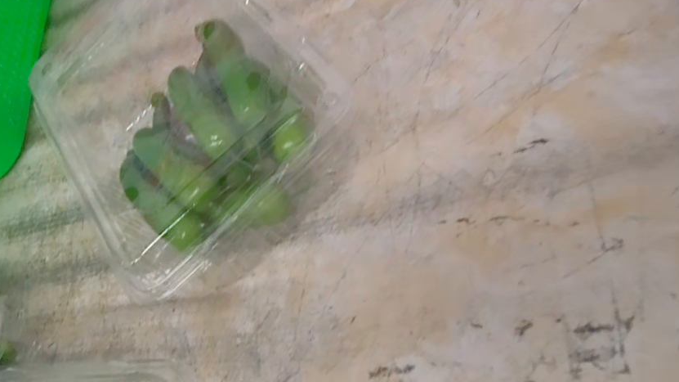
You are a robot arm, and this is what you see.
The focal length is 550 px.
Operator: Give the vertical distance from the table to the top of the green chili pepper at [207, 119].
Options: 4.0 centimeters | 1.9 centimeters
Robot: 4.0 centimeters
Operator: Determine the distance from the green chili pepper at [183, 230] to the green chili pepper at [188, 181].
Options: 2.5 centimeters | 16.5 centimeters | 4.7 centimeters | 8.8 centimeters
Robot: 2.5 centimeters
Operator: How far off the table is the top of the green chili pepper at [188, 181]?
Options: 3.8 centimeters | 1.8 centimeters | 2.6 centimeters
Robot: 3.8 centimeters
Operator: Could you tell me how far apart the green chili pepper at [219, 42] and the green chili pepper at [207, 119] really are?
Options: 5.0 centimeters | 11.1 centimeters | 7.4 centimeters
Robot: 5.0 centimeters
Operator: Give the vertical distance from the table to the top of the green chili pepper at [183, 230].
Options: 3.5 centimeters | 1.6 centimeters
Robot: 3.5 centimeters
